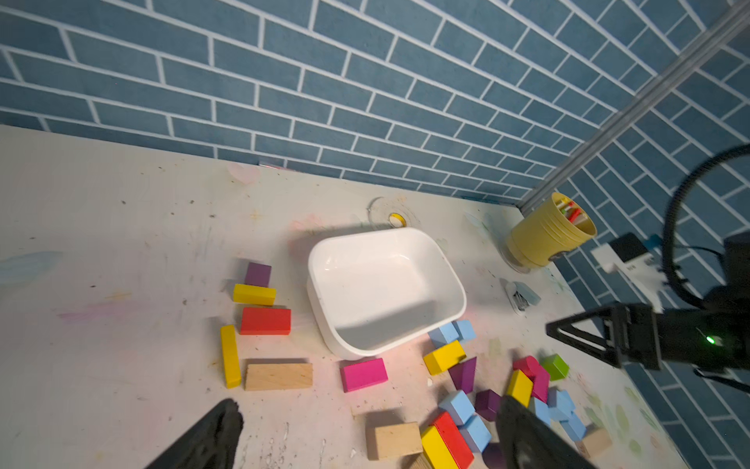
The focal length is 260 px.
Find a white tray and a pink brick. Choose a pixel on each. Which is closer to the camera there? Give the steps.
White tray: at (386, 292), depth ≈ 44.3 cm
Pink brick: at (363, 375), depth ≈ 34.3 cm
Depths: 34.3 < 44.3
Closer to the camera: pink brick
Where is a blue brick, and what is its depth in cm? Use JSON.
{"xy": [235, 59], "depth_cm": 36.9}
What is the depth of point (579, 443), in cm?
42.7
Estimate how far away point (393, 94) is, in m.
0.467
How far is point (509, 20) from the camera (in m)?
0.422
